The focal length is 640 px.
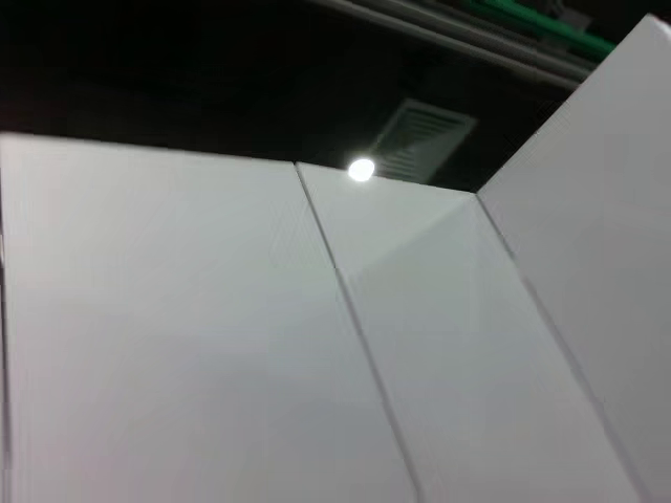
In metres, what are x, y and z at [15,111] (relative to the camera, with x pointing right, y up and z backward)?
(-0.926, 0.424, -1.908)

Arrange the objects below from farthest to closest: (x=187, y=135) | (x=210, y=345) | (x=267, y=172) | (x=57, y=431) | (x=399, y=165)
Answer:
(x=399, y=165), (x=187, y=135), (x=267, y=172), (x=210, y=345), (x=57, y=431)

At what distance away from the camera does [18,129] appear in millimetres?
1963

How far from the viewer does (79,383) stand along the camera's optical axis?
0.582m

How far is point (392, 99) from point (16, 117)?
1262 millimetres

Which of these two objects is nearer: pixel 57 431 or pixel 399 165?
pixel 57 431

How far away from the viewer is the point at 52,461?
0.529 metres

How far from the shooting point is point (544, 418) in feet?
2.779

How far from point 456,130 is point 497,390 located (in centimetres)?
197.2

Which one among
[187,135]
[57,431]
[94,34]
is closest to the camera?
[57,431]

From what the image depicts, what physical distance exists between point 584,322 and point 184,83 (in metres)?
1.485

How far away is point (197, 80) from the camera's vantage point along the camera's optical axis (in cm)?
200.6

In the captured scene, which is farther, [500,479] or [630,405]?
[630,405]

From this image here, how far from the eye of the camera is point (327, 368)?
2.363ft

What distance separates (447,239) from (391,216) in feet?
0.336

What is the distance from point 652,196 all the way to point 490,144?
1.982m

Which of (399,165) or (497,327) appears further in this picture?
(399,165)

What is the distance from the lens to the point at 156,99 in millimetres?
2023

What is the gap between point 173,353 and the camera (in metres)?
0.644

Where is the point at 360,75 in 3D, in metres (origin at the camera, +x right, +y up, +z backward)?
(0.109, 0.619, -2.211)

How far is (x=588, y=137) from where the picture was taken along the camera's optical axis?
0.974 meters

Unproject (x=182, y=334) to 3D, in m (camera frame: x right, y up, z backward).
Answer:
(-0.150, -0.083, -0.662)

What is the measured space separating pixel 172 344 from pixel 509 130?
239.5cm
